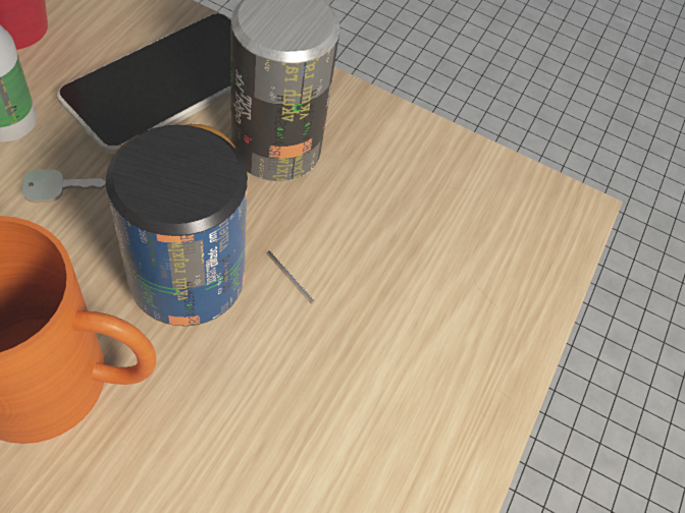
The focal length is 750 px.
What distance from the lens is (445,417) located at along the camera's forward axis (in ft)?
1.498

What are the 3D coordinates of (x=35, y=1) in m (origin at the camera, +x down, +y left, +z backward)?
(-0.189, 0.227, -0.550)

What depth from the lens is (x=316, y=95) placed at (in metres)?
0.470

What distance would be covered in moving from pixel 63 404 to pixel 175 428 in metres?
0.066

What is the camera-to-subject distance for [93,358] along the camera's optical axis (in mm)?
407

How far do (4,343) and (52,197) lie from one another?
0.109 meters

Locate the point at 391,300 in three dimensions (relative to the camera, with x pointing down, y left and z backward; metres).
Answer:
(0.029, -0.033, -0.496)

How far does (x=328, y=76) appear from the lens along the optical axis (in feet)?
1.538

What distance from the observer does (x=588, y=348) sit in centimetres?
143.7

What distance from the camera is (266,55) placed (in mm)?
435

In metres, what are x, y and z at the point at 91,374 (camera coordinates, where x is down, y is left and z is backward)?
(0.065, 0.138, -0.409)

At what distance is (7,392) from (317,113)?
0.252 metres

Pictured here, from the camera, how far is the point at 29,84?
555 mm

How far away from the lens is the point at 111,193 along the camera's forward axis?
38.3 centimetres

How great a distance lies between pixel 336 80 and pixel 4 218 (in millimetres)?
308

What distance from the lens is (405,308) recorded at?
0.494 m
